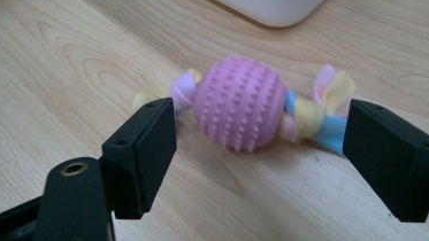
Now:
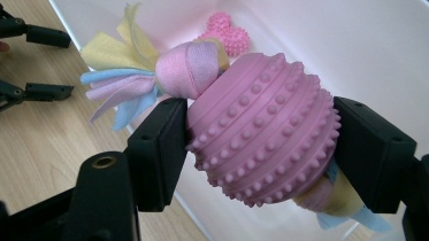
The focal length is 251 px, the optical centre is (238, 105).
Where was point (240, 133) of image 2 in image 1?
moved
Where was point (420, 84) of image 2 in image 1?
out of view
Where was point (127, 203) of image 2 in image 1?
on the gripper
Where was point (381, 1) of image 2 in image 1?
out of view
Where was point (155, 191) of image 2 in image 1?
on the gripper
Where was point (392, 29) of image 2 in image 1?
out of view
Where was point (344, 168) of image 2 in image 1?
on the gripper
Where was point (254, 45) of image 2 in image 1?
out of view
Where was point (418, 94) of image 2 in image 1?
out of view
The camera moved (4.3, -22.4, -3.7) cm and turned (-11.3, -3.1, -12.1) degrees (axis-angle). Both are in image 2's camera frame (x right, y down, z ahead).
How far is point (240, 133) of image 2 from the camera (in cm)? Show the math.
Same point in image 1: it moved, so can't triangulate
Depth by eye: about 7.7 cm
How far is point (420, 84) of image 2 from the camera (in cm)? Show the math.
Same point in image 1: out of view, so can't triangulate
Depth by eye: about 18.3 cm
